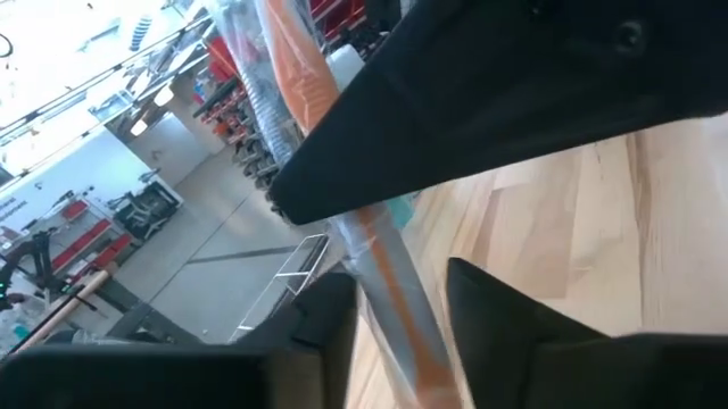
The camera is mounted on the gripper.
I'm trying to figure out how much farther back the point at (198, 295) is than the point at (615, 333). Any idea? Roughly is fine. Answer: roughly 3.1 m
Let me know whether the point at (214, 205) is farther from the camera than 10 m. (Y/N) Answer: N
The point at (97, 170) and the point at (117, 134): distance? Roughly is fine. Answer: roughly 0.5 m
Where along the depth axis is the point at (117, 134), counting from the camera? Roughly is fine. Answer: roughly 4.8 m
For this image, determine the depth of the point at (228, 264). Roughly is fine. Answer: roughly 3.5 m
